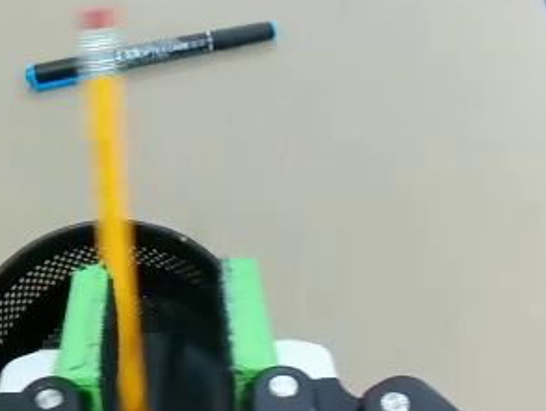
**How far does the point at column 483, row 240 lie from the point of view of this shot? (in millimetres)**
295

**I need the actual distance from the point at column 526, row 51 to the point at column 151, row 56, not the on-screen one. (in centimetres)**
20.5

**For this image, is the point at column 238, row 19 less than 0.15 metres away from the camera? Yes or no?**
No

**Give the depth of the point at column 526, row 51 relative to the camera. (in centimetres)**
35.0

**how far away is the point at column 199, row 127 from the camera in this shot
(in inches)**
12.6

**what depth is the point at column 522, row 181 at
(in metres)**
0.310

